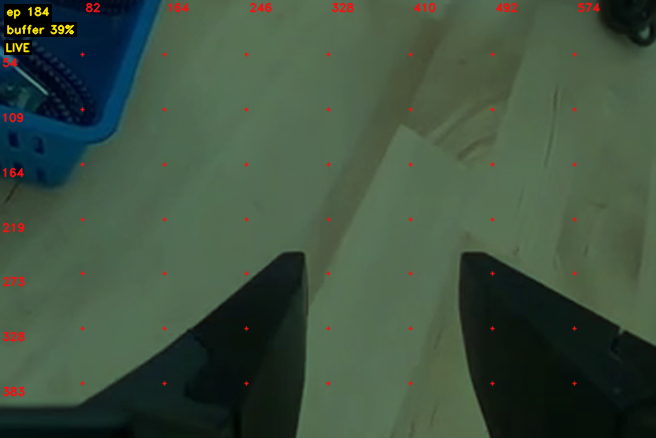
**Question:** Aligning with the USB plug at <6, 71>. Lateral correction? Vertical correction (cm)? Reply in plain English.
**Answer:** 10.5 centimeters left and 2.0 centimeters up.

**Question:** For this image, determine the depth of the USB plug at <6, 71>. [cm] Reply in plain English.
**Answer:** 18.7 centimeters.

